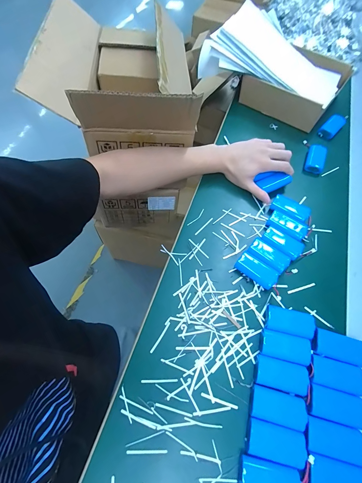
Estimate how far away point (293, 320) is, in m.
0.366
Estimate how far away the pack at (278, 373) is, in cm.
33.8
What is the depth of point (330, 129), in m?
0.573
